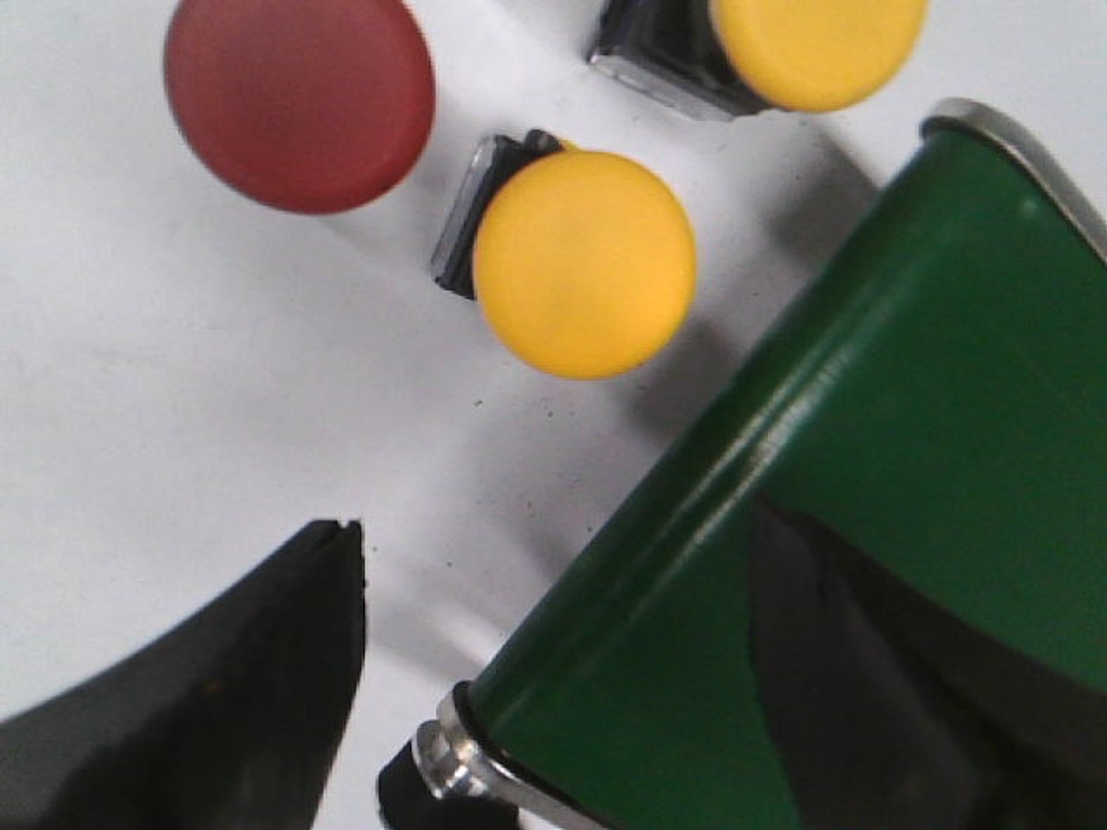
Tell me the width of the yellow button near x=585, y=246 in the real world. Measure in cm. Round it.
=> 4 cm
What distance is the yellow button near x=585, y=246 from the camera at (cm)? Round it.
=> Estimated at 14 cm.
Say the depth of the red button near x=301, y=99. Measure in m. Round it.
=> Estimated at 0.12 m.
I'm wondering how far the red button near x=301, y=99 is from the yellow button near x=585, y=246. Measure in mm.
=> Close to 48 mm.
